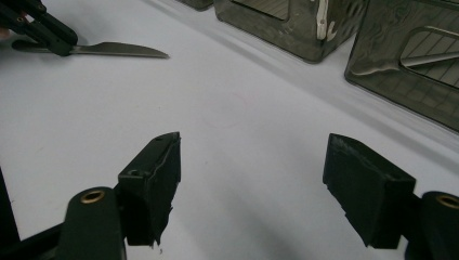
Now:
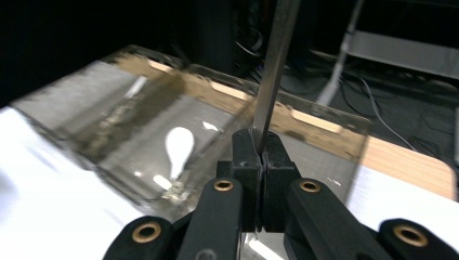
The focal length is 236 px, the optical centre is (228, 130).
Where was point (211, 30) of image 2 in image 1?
out of view
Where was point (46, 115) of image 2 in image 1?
out of view
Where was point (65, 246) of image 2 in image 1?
[183, 70]
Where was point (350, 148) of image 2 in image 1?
out of view
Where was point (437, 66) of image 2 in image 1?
out of view
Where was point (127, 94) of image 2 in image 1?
out of view
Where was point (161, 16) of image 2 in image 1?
out of view
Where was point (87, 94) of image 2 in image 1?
out of view
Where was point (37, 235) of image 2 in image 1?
[151, 59]
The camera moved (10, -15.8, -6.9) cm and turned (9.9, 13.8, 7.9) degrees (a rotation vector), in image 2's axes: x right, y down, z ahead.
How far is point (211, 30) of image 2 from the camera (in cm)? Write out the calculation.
Same point in image 1: out of view, so can't triangulate
Estimated depth ~ 146.2 cm
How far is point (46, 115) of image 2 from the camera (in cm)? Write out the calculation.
Same point in image 1: out of view, so can't triangulate
Estimated depth ~ 43.3 cm
